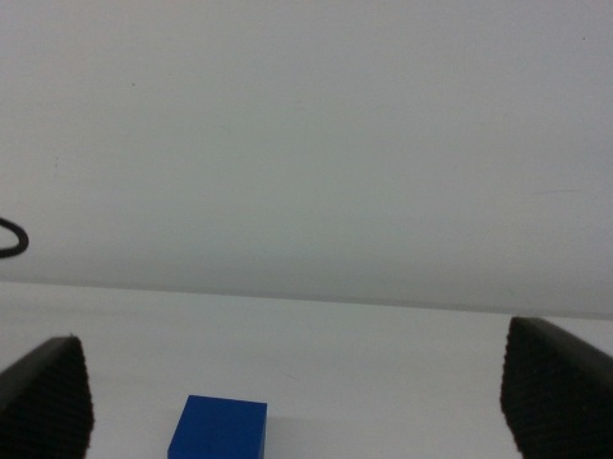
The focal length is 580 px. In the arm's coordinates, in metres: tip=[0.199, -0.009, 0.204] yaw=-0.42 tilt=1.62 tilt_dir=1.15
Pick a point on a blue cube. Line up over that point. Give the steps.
Blue cube: pixel (219, 427)
Spot straight below the gripper: below the image
Error right in the image: about -0.028 m
Error up in the image: about 0.210 m
Image right, in the arm's axes = (cos(yaw), sin(yaw)) = (cos(-0.42), sin(-0.42)) = (0.913, -0.408)
Image up, in the arm's axes = (-sin(yaw), cos(yaw)) = (0.408, 0.913)
Move = error right * image right + error up * image up = -0.028 * (0.913, -0.408) + 0.210 * (0.408, 0.913) = (0.060, 0.203) m
Goal = tip + move = (0.199, -0.009) + (0.060, 0.203) = (0.259, 0.194) m
Distance to move = sqrt(0.060^2 + 0.203^2) = 0.212 m
Lined up before moving (within 0.02 m)? 0.212 >= 0.02, so no
